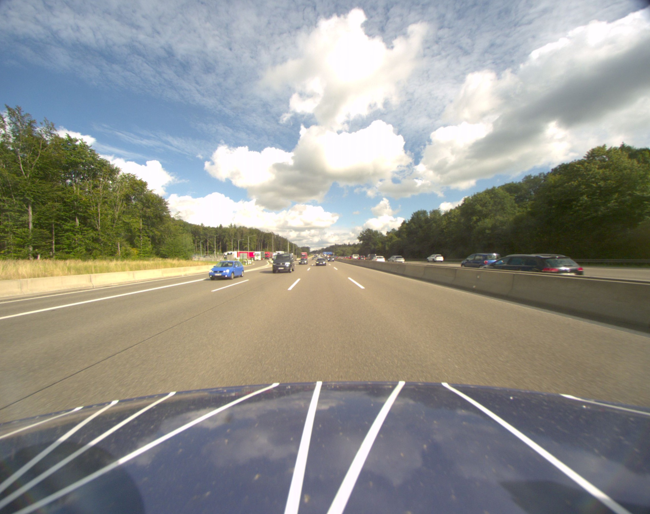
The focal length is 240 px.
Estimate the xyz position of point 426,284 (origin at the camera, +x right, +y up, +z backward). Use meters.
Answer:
(5.42, -1.50, -13.15)

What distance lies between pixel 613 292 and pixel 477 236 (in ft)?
185

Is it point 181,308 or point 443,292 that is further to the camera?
point 443,292

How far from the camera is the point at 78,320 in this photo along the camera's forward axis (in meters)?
6.97

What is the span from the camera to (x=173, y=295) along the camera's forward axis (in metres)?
11.4

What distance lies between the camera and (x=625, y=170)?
3130 centimetres

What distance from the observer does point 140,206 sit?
64.7m

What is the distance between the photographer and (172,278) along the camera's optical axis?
72.0 feet

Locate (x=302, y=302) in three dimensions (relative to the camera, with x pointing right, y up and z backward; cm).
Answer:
(-84, -168, -896)

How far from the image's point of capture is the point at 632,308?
16.7ft

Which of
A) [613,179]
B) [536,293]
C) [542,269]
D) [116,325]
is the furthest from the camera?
[613,179]

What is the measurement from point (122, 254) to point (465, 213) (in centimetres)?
7753

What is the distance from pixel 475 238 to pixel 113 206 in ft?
272

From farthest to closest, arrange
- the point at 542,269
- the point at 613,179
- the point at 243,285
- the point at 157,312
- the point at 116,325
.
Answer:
the point at 613,179 > the point at 243,285 > the point at 542,269 > the point at 157,312 > the point at 116,325

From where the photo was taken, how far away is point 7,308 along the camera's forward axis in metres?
9.11

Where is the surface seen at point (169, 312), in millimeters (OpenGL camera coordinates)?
(-4987, -1788, -7684)

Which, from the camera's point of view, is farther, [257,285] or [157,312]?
[257,285]

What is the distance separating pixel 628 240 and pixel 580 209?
18.5 ft

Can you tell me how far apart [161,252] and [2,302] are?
71872 mm

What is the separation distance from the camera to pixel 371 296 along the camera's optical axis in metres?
9.78

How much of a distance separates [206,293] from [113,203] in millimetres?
64071

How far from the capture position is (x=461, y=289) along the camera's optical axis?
35.7ft

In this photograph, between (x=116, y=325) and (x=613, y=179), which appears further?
(x=613, y=179)
